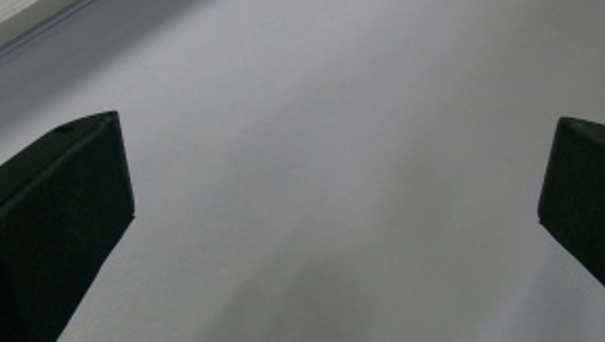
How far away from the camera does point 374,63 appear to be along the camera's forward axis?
0.187m

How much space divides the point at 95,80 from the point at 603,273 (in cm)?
18.6

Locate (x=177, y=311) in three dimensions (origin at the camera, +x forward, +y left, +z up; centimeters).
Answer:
(14.0, 3.8, -4.2)

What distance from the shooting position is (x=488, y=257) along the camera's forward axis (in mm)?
143

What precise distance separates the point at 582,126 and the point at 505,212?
72 mm

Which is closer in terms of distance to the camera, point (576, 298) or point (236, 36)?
point (576, 298)

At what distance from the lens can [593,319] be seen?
133mm

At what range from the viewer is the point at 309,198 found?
15.7 cm

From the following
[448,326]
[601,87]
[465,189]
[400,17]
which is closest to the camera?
[448,326]

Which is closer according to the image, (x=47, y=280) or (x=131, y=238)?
(x=47, y=280)

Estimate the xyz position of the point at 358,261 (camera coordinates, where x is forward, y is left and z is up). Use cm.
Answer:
(14.5, -1.7, -2.8)

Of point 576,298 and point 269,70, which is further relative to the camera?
point 269,70

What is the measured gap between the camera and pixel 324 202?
156 millimetres

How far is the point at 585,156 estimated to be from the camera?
8.3 centimetres

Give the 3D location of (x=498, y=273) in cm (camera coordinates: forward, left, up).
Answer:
(14.1, -6.0, -3.1)

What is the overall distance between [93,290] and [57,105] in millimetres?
82

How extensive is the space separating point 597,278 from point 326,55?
0.134m

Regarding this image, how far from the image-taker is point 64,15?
0.682ft

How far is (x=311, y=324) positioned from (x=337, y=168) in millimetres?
54

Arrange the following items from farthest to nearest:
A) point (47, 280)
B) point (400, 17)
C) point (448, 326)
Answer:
point (400, 17)
point (448, 326)
point (47, 280)

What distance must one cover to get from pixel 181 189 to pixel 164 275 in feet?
0.101

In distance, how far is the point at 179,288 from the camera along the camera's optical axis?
143 mm

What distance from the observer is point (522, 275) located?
140 millimetres
